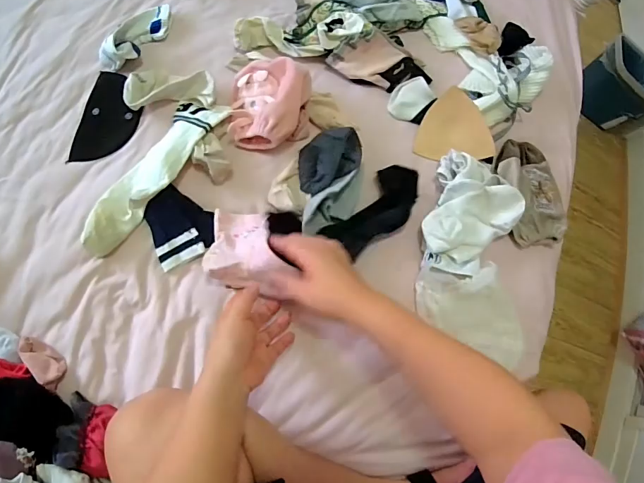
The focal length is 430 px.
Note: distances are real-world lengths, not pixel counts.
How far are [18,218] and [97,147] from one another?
0.486 ft

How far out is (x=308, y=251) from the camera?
1.527ft

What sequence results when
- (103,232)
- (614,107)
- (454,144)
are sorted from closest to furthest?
(103,232) < (454,144) < (614,107)

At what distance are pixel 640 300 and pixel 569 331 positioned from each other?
0.937ft

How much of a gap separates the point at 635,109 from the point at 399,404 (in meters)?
1.24

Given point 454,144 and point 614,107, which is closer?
point 454,144

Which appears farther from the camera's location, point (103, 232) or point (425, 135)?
point (425, 135)

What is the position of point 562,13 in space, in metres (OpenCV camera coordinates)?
(0.513, -0.510, 0.741)

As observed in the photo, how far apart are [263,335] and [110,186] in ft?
0.92

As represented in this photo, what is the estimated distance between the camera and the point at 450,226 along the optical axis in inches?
22.22

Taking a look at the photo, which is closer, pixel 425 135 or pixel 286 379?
pixel 286 379

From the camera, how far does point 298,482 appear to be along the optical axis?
410 millimetres

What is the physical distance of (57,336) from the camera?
1.574 feet

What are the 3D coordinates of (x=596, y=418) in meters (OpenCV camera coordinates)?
(0.774, 0.481, 0.961)

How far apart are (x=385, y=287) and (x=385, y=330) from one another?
0.18 m

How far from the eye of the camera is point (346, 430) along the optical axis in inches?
20.29

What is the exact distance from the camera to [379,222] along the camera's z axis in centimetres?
56.6

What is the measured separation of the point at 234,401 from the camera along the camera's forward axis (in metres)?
0.37

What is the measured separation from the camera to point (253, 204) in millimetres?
568

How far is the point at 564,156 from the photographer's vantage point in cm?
68.0

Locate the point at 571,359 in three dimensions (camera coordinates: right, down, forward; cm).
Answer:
(64.6, 29.4, 95.6)

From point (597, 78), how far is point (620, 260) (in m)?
0.58

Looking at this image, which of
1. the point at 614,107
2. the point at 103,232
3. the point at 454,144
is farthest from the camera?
the point at 614,107
